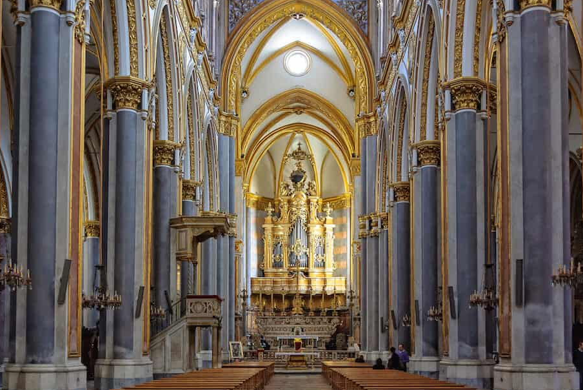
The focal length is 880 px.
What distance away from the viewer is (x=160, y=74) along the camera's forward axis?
72.4ft

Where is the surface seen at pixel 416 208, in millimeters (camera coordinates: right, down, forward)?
(3413, 377, 23837)

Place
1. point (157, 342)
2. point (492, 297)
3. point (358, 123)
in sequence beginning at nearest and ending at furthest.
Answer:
point (492, 297) < point (157, 342) < point (358, 123)

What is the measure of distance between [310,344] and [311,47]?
1555 cm

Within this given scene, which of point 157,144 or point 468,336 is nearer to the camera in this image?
point 468,336

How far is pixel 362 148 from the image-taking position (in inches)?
1458

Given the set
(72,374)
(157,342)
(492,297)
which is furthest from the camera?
(157,342)

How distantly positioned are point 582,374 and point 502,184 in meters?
7.38

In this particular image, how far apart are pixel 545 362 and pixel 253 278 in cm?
4045

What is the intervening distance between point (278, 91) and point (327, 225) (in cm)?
1219

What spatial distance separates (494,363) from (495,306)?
7.69 ft

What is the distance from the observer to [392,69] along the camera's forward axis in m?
29.6

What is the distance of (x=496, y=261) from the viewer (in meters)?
28.4

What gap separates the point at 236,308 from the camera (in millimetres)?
45491

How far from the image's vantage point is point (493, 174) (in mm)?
30664

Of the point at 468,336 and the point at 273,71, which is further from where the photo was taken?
the point at 273,71

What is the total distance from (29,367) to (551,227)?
297 inches

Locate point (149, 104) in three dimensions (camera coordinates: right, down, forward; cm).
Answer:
(-307, -197, 1904)

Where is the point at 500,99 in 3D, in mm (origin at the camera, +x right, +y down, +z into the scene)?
(3299, -1510, 13789)

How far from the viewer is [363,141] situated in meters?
36.7

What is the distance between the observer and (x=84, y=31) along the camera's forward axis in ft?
43.6

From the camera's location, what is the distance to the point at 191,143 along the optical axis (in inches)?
1061

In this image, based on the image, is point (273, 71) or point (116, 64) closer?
point (116, 64)
